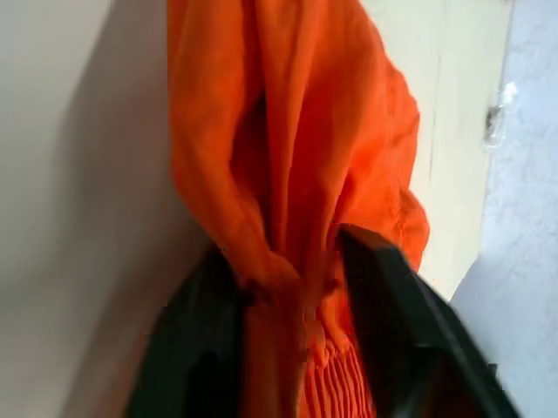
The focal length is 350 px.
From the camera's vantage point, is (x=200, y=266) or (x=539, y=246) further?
(x=539, y=246)

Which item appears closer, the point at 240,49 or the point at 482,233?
the point at 240,49

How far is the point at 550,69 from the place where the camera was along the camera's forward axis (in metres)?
0.559

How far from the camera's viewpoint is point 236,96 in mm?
71

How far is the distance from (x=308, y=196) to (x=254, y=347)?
0.036 metres

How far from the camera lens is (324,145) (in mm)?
84

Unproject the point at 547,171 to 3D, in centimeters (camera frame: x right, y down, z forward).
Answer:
(49.0, -6.3, 60.9)

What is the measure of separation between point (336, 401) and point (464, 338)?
0.214ft

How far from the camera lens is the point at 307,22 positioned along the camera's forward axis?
7.4cm

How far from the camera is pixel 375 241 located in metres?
0.082

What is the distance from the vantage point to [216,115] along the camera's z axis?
6.8 cm

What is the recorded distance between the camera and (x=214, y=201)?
0.225ft

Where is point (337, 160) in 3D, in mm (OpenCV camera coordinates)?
(16, -11, 84)

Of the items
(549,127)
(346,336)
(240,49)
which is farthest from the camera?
(549,127)

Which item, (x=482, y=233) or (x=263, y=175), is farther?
(x=482, y=233)

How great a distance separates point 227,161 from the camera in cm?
7.0

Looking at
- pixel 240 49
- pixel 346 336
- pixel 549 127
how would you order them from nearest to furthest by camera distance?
pixel 240 49
pixel 346 336
pixel 549 127

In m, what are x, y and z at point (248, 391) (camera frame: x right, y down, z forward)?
(-0.005, 0.036, 0.067)

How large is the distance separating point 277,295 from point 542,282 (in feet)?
2.644

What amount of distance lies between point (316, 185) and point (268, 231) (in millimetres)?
16

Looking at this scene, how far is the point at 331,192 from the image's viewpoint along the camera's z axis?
3.30 inches

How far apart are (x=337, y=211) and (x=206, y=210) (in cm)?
4.2
